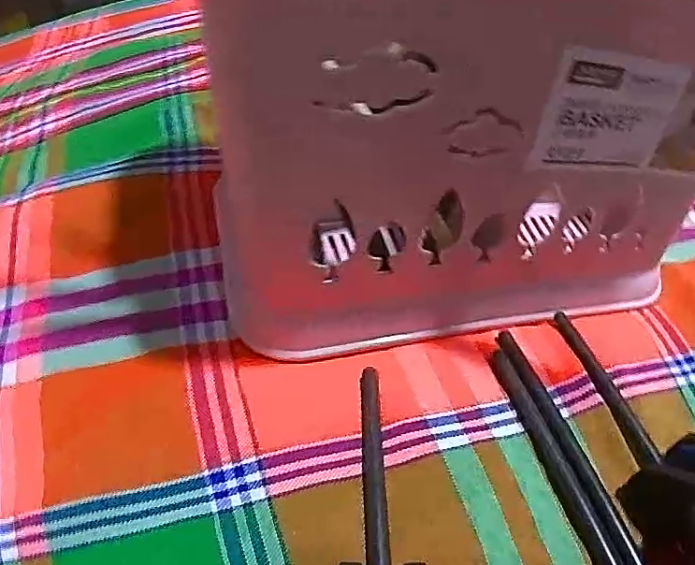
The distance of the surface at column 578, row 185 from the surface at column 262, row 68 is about 86 millimetres.
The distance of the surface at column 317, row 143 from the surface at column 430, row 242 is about 44 millimetres.
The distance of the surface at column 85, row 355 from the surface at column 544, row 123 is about 136 millimetres.
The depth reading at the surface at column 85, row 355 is 155 millimetres.
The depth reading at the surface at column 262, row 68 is 104 millimetres.
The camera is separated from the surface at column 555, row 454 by 138 millimetres.
